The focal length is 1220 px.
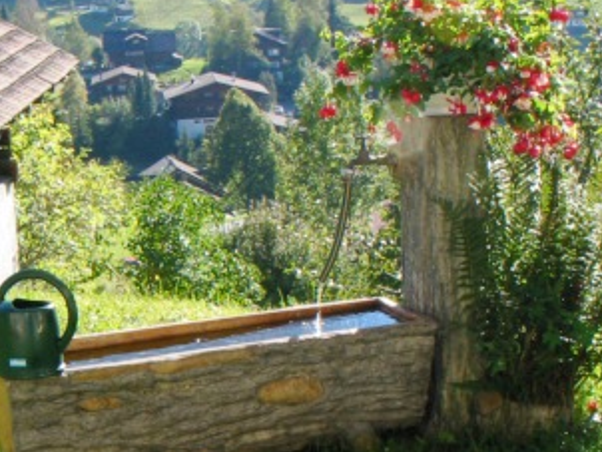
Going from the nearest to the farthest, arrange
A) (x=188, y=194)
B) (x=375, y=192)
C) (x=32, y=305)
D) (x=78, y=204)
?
(x=32, y=305)
(x=188, y=194)
(x=78, y=204)
(x=375, y=192)

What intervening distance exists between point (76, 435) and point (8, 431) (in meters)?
0.29

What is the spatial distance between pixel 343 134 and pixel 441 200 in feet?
134

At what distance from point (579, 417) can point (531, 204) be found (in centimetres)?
108

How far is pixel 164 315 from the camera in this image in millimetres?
8250

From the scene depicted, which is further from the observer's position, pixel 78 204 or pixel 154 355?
pixel 78 204

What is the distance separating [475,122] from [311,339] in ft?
3.92

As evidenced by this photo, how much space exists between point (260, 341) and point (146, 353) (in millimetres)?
539

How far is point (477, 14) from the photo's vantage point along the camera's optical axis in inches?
206

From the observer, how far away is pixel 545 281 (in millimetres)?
5508

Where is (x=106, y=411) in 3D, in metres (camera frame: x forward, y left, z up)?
(5.21, 0.84, -0.80)

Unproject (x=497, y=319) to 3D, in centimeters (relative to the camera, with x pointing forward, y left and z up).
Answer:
(552, -89, -43)

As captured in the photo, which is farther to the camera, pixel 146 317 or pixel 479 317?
pixel 146 317

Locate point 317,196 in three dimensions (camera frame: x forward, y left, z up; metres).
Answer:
(54.74, -0.76, 1.31)

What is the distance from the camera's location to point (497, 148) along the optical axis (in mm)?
5808

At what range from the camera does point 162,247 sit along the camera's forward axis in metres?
18.1

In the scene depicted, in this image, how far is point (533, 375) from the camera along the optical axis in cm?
562

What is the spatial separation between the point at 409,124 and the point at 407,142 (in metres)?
0.08

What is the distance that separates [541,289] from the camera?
5.48 m

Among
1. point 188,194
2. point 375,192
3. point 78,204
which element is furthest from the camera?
point 375,192

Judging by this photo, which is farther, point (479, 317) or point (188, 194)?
point (188, 194)

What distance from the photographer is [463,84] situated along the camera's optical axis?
208 inches

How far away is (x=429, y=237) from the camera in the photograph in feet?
18.6
